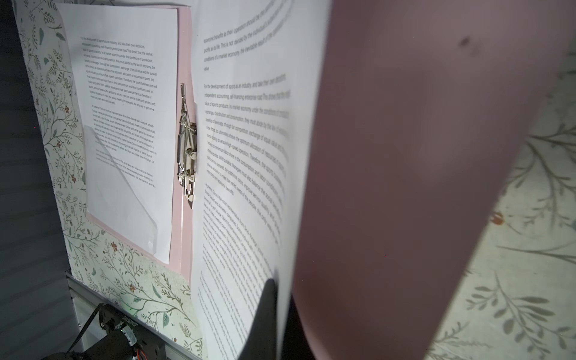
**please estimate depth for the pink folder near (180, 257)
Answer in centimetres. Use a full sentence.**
The range from the camera to the pink folder near (180, 257) is 28.0 centimeters.

